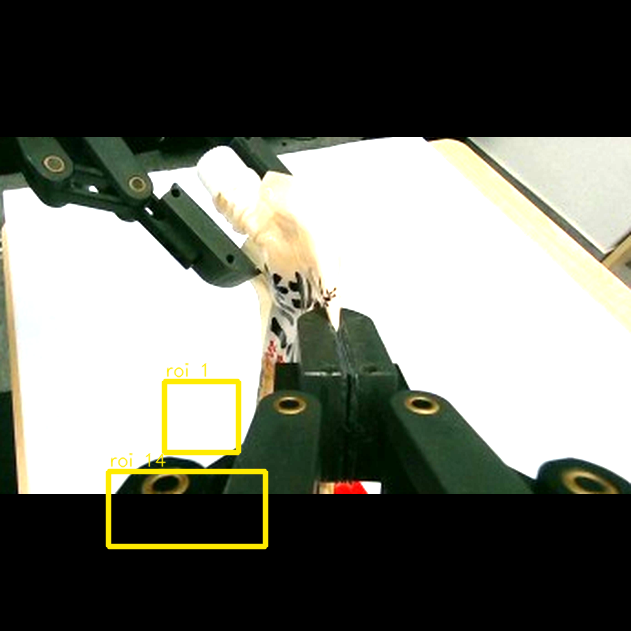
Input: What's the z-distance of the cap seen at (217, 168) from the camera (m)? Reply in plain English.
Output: 0.132 m from the camera.
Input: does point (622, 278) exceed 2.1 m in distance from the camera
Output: no
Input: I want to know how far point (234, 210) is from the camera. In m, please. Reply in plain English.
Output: Estimated at 0.133 m.
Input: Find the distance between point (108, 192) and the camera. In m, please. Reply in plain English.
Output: The camera is 0.127 m from point (108, 192).
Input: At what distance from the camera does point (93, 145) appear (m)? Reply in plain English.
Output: Around 0.120 m.
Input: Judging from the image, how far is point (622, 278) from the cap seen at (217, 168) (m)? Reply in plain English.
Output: It's about 1.647 m.
